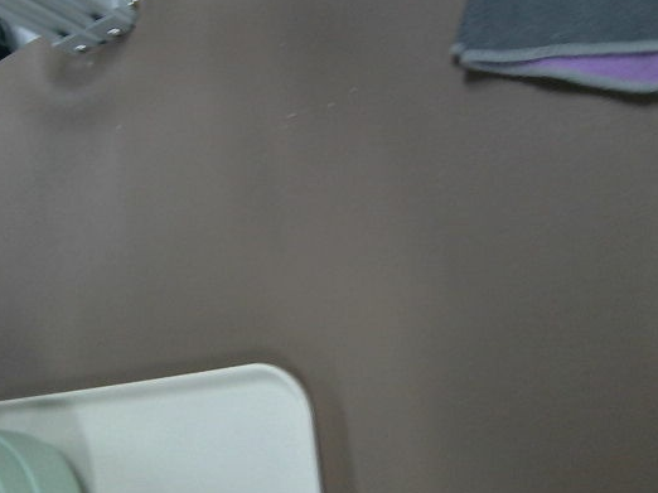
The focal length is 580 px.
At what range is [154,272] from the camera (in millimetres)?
408

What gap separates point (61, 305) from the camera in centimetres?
44.2

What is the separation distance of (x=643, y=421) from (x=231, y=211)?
0.26 metres

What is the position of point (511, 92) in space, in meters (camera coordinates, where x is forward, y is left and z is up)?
(0.316, -0.100, 0.084)

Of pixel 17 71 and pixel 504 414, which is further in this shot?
pixel 17 71

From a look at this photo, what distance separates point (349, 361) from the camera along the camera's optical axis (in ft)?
1.12

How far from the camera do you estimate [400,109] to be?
0.34 metres

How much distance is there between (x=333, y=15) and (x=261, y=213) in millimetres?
134

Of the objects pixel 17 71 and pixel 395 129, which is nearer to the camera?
pixel 395 129

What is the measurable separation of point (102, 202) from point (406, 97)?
0.24m

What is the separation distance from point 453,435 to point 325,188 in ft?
0.52

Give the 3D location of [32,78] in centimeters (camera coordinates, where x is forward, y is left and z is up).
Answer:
(47.7, 24.5, 13.9)

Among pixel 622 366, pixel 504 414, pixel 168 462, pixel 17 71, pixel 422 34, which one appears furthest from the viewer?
pixel 17 71

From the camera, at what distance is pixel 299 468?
1.143 ft

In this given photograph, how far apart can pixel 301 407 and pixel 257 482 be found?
0.06m

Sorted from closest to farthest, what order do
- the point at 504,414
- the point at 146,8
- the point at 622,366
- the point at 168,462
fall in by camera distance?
the point at 622,366 < the point at 504,414 < the point at 168,462 < the point at 146,8

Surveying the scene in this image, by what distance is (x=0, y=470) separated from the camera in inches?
13.59

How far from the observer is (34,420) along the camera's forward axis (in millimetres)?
439

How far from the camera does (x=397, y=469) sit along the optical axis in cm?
32.6

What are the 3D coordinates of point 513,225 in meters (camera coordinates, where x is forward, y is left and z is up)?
(0.311, -0.098, 0.011)

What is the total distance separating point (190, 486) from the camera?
1.243ft

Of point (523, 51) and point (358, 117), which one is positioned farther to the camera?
point (358, 117)

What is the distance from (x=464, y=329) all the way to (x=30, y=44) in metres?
0.42
